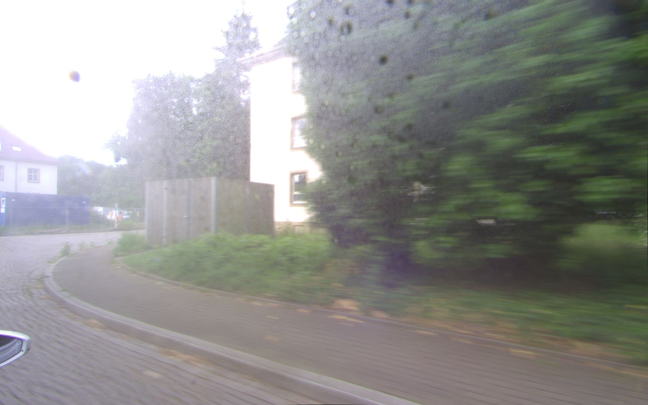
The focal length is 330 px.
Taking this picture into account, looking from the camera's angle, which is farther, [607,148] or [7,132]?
[7,132]

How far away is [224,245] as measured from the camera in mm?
7762

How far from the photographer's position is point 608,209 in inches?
143

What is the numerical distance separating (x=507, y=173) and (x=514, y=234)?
75 centimetres

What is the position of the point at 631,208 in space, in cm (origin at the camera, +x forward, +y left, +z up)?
(372, -345, 1)

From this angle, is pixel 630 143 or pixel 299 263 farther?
pixel 299 263

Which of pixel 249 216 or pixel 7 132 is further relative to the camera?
pixel 7 132

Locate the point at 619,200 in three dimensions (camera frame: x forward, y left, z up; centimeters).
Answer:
(364, -324, 8)

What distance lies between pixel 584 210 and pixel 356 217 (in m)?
2.80

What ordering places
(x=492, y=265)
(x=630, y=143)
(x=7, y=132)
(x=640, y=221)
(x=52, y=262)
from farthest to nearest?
(x=7, y=132) > (x=52, y=262) > (x=492, y=265) > (x=640, y=221) > (x=630, y=143)

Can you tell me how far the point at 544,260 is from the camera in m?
4.68

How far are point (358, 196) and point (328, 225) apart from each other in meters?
1.17

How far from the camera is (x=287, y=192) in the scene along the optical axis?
21.9m

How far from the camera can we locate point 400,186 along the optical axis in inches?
182

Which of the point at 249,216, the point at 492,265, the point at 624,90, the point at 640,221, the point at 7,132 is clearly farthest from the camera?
the point at 7,132

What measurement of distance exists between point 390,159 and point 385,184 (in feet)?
1.14

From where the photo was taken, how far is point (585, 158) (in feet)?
11.5

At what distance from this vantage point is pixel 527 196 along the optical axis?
3879 mm

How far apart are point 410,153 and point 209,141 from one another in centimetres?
2396

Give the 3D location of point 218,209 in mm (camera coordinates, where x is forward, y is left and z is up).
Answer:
(11743, 3736, -15)

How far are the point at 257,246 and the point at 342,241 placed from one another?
3434 millimetres

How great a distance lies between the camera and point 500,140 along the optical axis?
11.8 ft

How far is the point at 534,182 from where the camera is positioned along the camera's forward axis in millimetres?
3716
